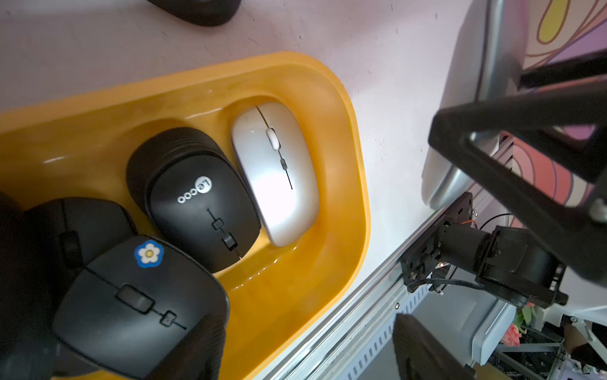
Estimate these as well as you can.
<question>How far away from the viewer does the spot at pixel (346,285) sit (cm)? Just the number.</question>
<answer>18.8</answer>
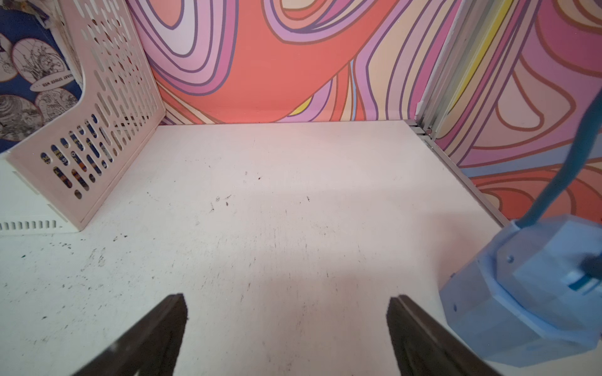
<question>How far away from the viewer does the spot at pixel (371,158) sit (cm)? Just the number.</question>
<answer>32.8</answer>
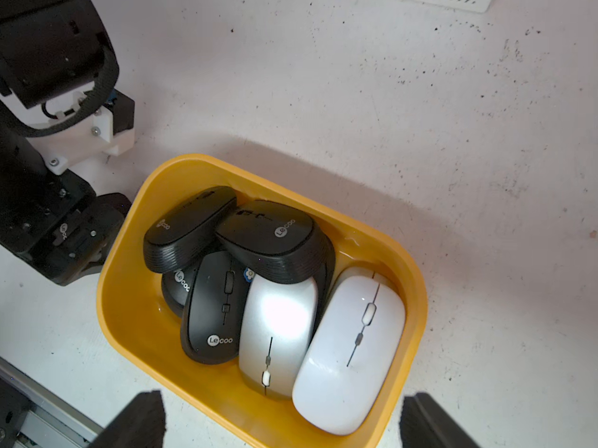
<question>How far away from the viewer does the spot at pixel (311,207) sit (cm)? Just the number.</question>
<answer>25.0</answer>
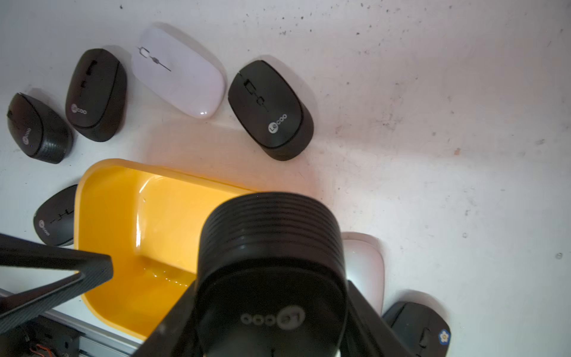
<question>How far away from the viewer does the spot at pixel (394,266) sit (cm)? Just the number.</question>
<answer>21.6</answer>
